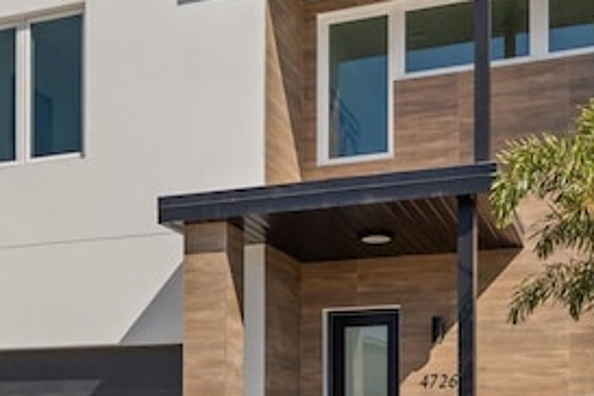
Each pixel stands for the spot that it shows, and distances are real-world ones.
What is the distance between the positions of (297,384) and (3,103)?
4.54 metres

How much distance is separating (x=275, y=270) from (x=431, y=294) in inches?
63.6

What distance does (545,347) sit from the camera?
33.5 ft

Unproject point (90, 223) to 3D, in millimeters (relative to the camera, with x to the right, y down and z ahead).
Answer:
(-2158, 258, 11208)

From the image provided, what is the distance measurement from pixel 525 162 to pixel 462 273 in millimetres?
1283

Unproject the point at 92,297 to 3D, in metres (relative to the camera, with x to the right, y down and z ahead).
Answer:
(-2.11, 1.02, 11.13)

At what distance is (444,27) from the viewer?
1112 cm

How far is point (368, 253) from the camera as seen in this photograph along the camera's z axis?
1089 centimetres

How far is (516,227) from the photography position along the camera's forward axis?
9856mm

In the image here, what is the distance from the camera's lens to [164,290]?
35.4 feet

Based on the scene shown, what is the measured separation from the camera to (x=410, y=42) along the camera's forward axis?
11297mm

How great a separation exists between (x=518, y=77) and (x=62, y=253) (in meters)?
5.08

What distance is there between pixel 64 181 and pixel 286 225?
2.97m

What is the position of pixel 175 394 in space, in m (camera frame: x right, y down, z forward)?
(-1.22, 1.97, 10.84)

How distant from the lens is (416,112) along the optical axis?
1113cm

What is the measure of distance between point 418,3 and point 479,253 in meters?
2.73

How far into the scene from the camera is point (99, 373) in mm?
11232

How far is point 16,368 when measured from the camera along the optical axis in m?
11.7
